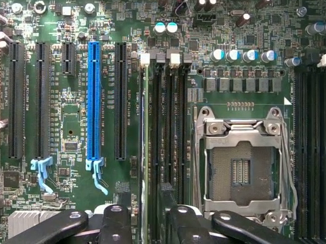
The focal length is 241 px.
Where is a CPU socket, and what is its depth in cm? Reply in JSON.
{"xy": [240, 165], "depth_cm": 19.1}
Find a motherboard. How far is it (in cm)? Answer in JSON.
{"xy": [69, 117], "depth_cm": 19.3}
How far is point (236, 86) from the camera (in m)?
0.189
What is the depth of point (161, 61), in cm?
17.5
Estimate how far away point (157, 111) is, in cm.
19.2
